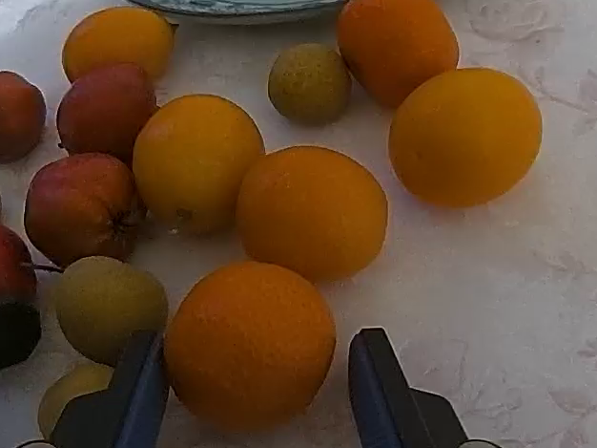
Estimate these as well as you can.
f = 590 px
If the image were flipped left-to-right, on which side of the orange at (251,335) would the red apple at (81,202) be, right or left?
Right
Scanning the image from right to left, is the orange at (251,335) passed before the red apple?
Yes
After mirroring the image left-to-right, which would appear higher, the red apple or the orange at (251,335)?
The red apple
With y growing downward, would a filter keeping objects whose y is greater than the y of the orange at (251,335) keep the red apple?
No
